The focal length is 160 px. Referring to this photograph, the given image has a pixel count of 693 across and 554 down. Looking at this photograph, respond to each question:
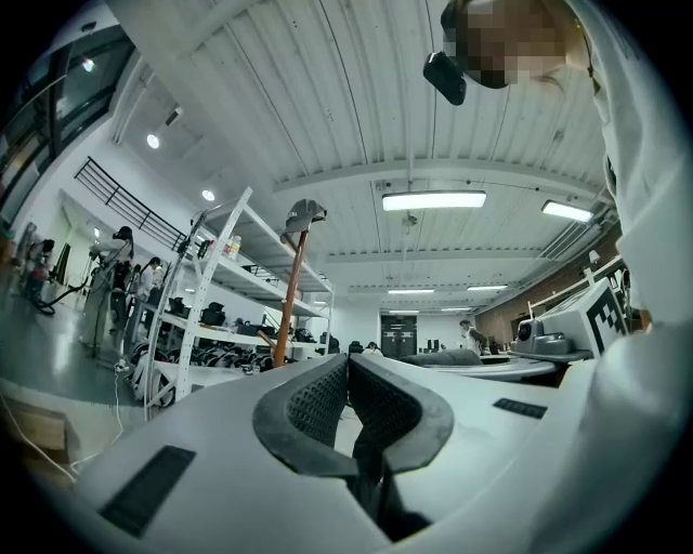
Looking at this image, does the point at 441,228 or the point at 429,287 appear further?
the point at 429,287

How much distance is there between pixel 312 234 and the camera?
292.4cm

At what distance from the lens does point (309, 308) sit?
6.025 feet

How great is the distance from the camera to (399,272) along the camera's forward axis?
4.066 meters

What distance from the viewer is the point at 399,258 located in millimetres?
3193

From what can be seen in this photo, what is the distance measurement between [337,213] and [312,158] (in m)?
0.921

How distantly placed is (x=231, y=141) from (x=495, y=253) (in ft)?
15.525

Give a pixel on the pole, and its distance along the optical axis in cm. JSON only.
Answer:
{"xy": [287, 310], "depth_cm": 54.9}

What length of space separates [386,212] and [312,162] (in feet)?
3.999

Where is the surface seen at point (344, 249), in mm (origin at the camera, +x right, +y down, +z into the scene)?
(-28, -562, 3323)

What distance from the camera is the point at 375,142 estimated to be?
53.98 inches

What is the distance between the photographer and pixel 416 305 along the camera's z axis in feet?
18.257

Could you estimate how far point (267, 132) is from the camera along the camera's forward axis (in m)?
1.274

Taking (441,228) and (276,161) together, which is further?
(441,228)

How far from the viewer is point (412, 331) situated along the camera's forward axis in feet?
17.959

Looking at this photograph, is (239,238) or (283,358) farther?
(239,238)

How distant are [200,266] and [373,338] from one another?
522.5 centimetres

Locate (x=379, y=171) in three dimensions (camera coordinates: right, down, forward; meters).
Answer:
(0.343, -1.089, 1.503)
